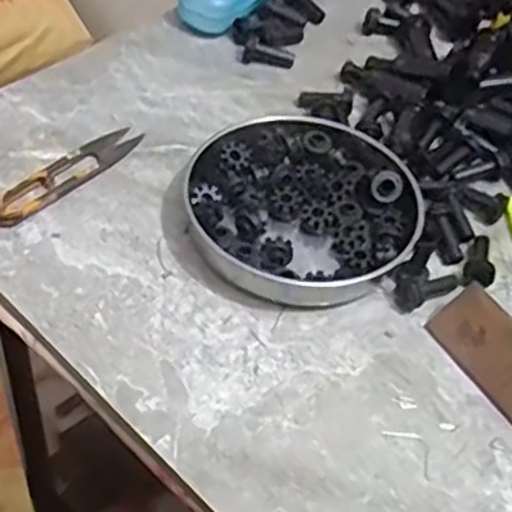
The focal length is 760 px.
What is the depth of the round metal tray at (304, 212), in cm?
46.0
